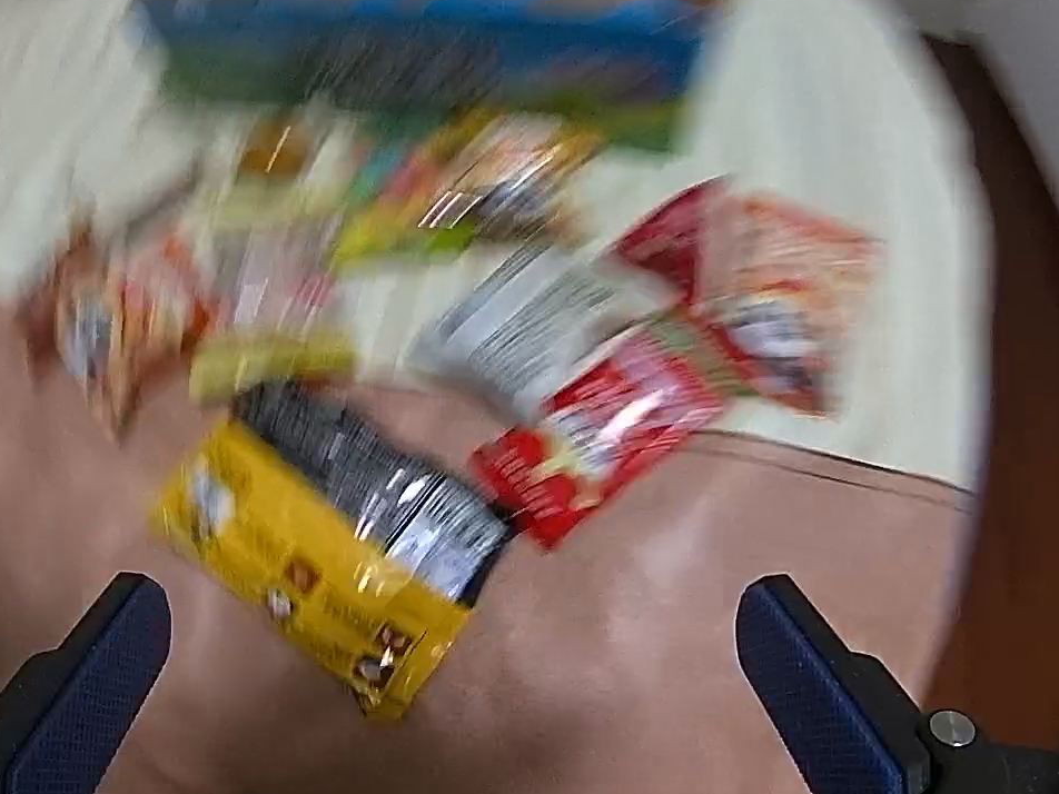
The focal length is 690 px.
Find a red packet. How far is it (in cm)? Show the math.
Location: (656, 387)
Edges: (574, 379), (645, 470)
Span in pixels = √((645 - 574)² + (470 - 379)²) = 115 px
True span ≈ 5.5 cm
Depth = focal length · true span / span in pixels = 690 · 5.5 / 115 = 33.0 cm
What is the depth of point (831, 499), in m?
0.30
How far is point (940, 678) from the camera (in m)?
0.92
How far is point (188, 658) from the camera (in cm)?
30.8
